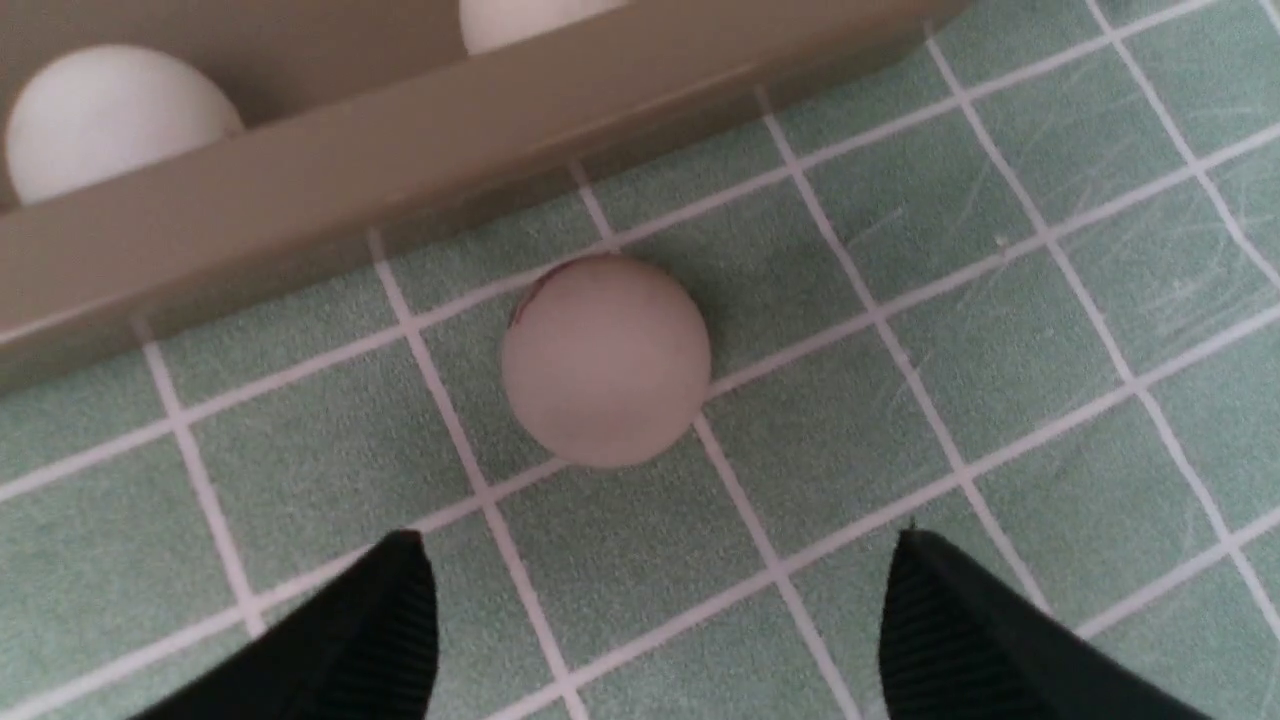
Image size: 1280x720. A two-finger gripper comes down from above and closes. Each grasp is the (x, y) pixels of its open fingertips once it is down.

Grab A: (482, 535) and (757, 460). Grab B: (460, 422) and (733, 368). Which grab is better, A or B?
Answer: B

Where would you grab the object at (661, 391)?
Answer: [[455, 330], [741, 422]]

